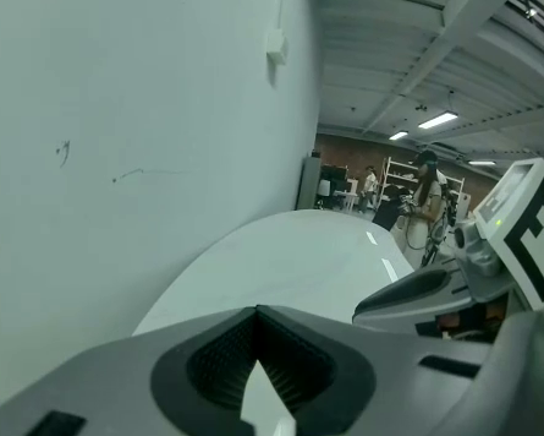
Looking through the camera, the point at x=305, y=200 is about 1.62 m away.
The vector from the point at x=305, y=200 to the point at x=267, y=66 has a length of 1.22 m.
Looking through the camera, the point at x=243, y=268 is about 0.36 m away.
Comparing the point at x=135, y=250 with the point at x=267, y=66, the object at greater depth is the point at x=267, y=66.
